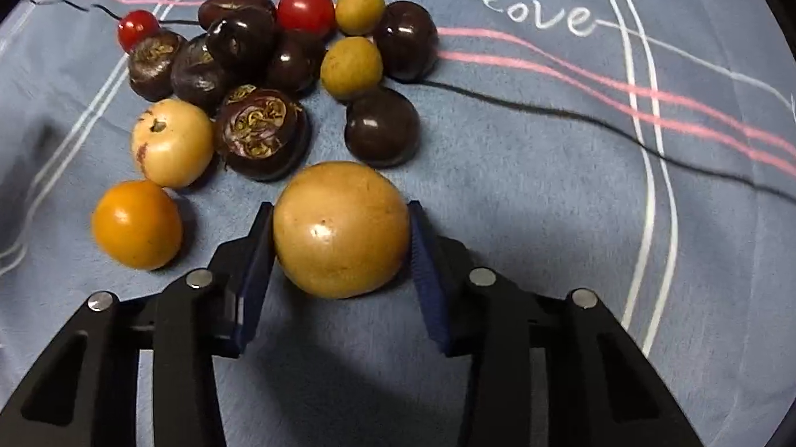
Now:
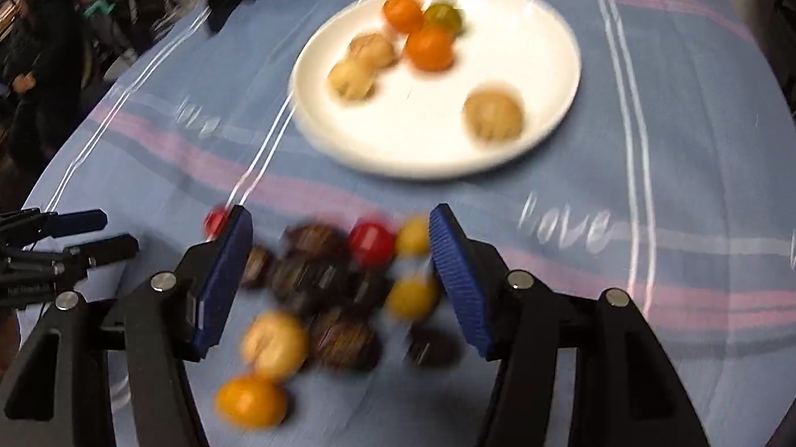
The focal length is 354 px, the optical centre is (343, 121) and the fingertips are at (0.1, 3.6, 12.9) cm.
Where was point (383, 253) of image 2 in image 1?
[317, 20]
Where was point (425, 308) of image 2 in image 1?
[370, 72]
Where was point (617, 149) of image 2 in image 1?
out of view
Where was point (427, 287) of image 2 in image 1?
[370, 50]
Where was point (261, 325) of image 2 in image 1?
[154, 112]
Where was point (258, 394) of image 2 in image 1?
[135, 201]
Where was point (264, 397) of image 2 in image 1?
[143, 206]
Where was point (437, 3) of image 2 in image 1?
out of view
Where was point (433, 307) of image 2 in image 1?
[380, 78]
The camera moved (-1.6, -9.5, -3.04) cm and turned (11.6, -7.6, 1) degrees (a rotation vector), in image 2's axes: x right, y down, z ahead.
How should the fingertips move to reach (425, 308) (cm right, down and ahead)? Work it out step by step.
Same point in image 1: (370, 72)
Lens distortion: too large to triangulate
Depth by eye ≈ 17.3 cm
Right of the camera ≈ 4.6 cm
Down from the camera ≈ 10.4 cm
From the fingertips = (right, down, depth) - fingertips = (4.6, 10.4, 17.3) - (0.1, 3.6, 12.9) = (4.5, 6.8, 4.4) cm
Is that point where the fingertips would close? no
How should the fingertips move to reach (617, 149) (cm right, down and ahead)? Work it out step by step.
Same point in image 1: out of view, so can't triangulate
Depth by eye ≈ 20.0 cm
Right of the camera ≈ 20.0 cm
Down from the camera ≈ 2.0 cm
From the fingertips = (right, down, depth) - fingertips = (20.0, 2.0, 20.0) - (0.1, 3.6, 12.9) = (19.9, -1.6, 7.1) cm
Is that point where the fingertips would close? no
